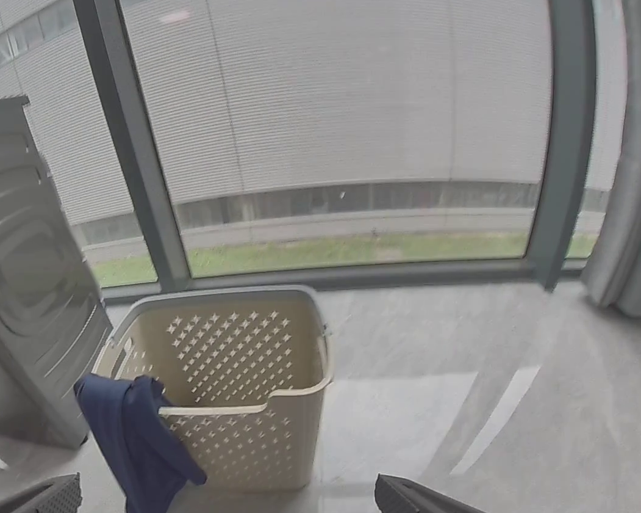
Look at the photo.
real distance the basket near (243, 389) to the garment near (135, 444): 368 mm
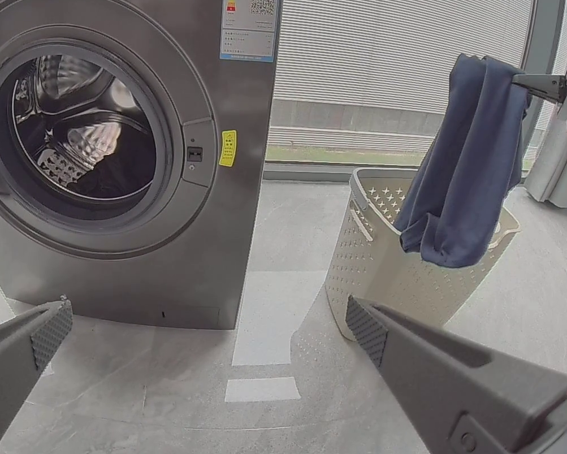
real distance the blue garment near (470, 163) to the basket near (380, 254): 244 mm
